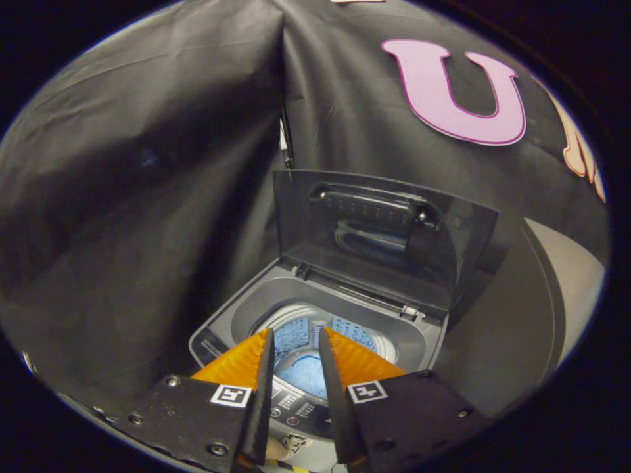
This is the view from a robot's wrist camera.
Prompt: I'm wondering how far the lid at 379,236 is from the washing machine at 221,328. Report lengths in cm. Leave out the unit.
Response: 27.3

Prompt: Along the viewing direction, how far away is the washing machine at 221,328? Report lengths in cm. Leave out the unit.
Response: 26.7

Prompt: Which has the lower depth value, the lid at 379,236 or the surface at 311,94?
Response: lid at 379,236

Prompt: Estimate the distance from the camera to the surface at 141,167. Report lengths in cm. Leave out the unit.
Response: 26.6

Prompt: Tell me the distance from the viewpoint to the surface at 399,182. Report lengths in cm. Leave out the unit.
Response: 24.0

